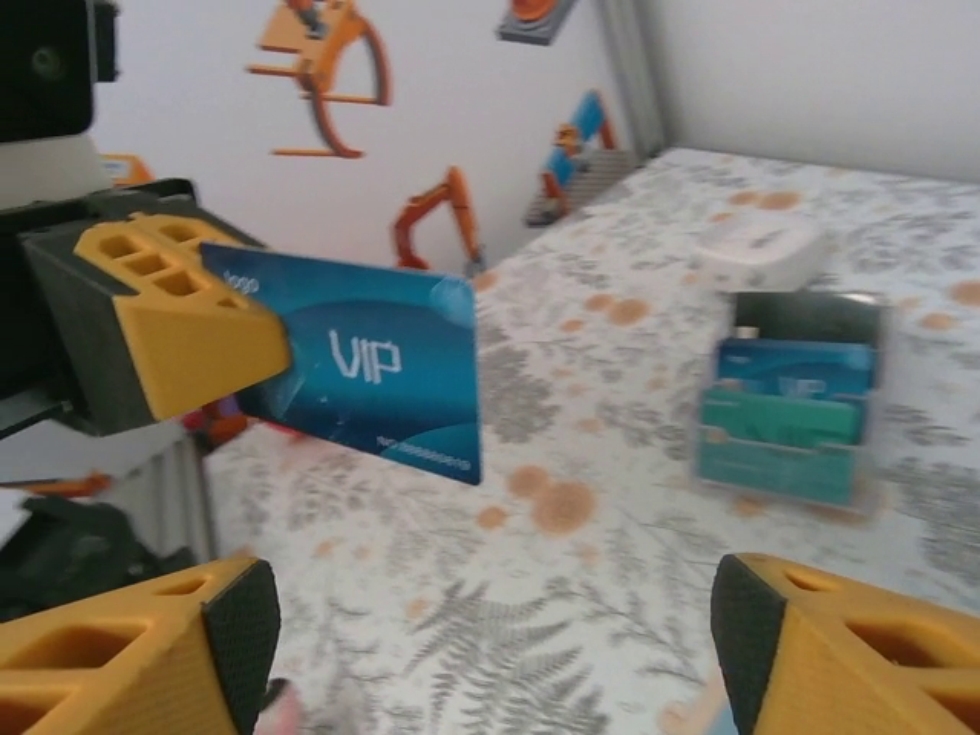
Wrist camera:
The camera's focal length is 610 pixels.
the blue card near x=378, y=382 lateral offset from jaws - 2.9 cm to the left.
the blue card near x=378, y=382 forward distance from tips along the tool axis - 6.4 cm.
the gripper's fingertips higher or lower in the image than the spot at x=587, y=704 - Higher.
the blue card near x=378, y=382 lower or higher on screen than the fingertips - Higher.
